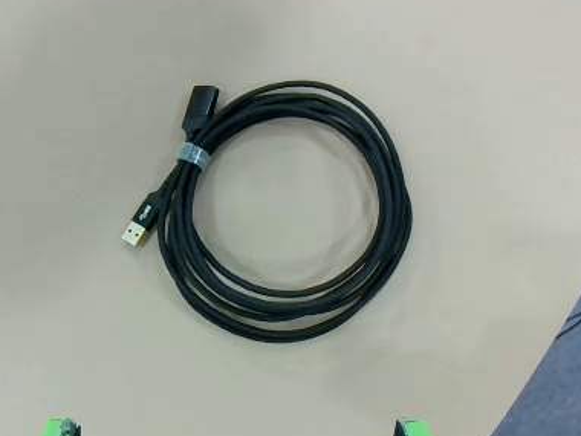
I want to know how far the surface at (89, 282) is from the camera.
Roughly 327 millimeters.
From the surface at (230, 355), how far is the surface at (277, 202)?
Roughly 98 millimeters.
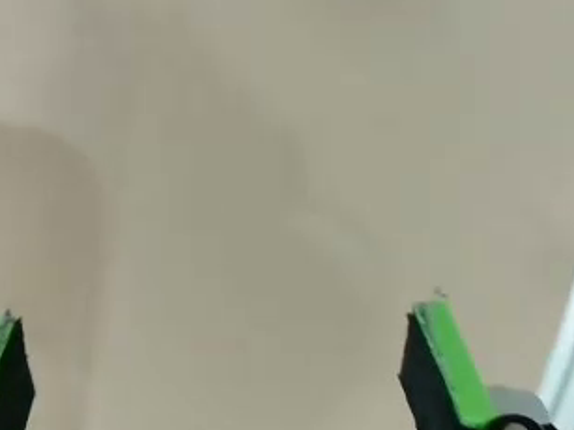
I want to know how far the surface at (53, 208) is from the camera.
Roughly 345 millimeters.
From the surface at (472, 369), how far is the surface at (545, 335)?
Roughly 232 millimeters.
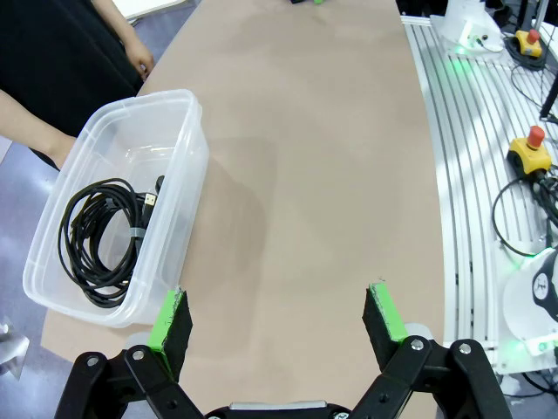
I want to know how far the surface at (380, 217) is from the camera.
Roughly 404 millimeters.
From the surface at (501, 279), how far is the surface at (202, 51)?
Roughly 797 millimeters.
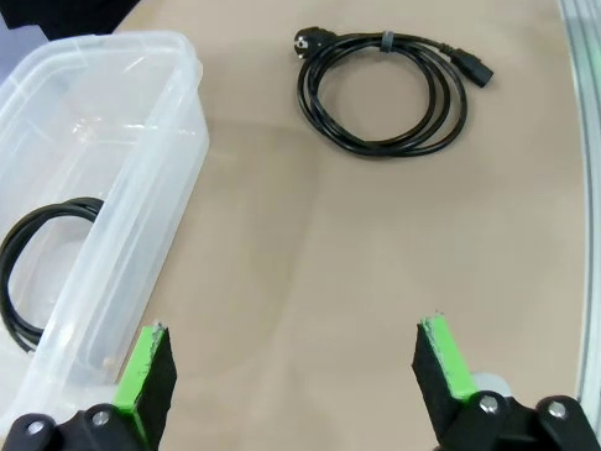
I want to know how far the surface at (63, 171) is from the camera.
Roughly 427 millimeters.
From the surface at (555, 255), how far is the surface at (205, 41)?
Roughly 451 millimeters.
